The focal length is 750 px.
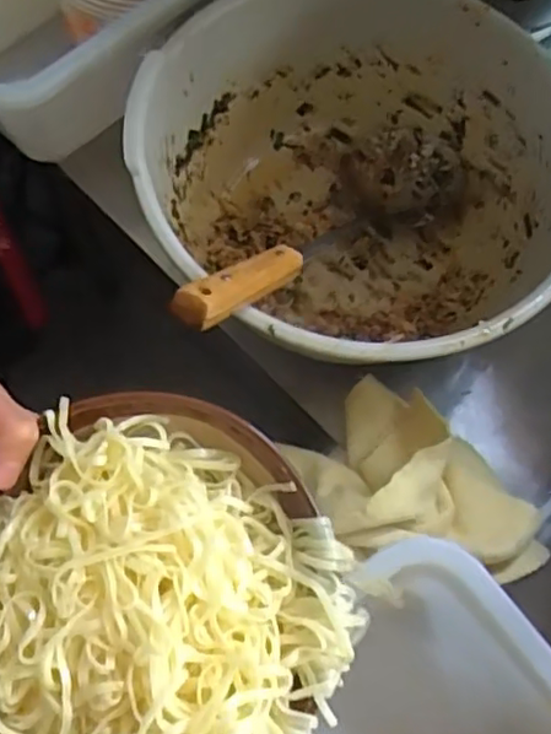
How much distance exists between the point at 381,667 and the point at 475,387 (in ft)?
0.738

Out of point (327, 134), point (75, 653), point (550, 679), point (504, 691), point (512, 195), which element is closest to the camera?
point (75, 653)

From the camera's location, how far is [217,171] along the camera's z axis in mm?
637

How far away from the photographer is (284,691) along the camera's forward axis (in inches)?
12.72

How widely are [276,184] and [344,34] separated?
134 millimetres

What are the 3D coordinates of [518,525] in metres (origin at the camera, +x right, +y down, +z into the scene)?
(0.165, 0.107, 0.511)

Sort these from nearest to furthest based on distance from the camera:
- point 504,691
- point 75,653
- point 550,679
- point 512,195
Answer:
1. point 75,653
2. point 550,679
3. point 504,691
4. point 512,195

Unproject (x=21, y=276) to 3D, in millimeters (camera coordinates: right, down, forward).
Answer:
(-387, -139, 1139)

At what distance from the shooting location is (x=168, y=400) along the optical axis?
1.176 feet

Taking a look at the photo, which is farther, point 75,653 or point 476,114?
point 476,114

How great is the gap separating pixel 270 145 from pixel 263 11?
0.122 meters

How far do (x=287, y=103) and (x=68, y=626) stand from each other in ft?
1.616

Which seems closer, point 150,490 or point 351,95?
point 150,490

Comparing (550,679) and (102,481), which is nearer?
(102,481)

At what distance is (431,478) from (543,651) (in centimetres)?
13.3

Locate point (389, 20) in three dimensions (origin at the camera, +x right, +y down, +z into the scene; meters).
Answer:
(0.093, -0.281, 0.596)

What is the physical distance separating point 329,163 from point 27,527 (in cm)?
45.0

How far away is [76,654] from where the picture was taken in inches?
12.16

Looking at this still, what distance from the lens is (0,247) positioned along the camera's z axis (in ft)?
3.607

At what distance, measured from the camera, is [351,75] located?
64.3 centimetres

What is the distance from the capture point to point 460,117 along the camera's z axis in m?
0.627

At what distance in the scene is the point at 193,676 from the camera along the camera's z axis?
0.315 m

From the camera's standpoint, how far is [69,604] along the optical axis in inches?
12.12
